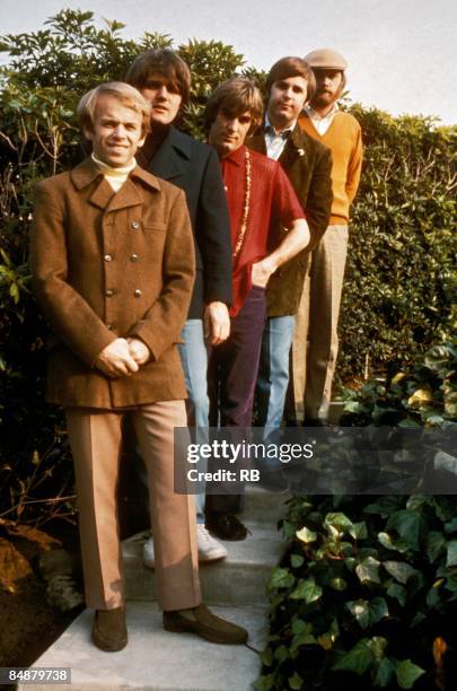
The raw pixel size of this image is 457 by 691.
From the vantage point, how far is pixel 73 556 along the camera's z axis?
3.59 meters

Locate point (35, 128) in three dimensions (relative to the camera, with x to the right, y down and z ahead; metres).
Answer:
(-0.85, -0.96, 3.34)

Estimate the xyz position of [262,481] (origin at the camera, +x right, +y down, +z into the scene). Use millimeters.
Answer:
(166, 668, 3732)

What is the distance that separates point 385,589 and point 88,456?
111 centimetres

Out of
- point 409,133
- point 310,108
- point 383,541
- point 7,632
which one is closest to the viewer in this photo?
point 383,541

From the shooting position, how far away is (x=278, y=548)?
3.31 m

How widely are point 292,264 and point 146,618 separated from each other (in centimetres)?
172

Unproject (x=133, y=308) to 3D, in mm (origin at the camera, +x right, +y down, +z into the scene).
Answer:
(-331, -128, 2656)

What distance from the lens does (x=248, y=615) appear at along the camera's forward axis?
10.1 feet

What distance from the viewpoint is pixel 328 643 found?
2469 mm

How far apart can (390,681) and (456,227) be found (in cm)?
401

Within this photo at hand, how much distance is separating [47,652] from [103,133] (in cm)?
186

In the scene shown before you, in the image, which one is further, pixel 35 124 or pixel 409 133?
pixel 409 133

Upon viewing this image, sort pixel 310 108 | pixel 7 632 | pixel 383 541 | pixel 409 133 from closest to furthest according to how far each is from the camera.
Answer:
pixel 383 541, pixel 7 632, pixel 310 108, pixel 409 133

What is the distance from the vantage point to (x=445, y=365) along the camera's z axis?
3051 mm

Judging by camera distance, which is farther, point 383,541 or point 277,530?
point 277,530

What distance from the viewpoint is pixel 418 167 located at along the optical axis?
5.56 m

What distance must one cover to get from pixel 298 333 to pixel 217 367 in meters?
1.09

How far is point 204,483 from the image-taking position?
309cm

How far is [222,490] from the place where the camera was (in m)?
3.32

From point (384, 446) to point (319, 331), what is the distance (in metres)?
1.43

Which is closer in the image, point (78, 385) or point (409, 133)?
point (78, 385)

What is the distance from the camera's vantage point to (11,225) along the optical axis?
3.26 meters
